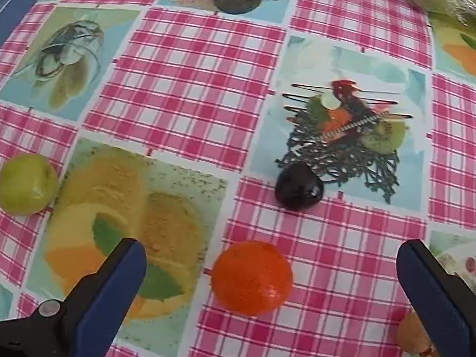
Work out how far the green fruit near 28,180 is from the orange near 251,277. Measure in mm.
~146 mm
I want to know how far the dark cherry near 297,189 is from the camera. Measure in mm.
~173 mm
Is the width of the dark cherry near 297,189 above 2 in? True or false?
false
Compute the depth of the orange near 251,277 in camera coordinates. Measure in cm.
~14.2 cm
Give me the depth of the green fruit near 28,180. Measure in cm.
~15.3 cm
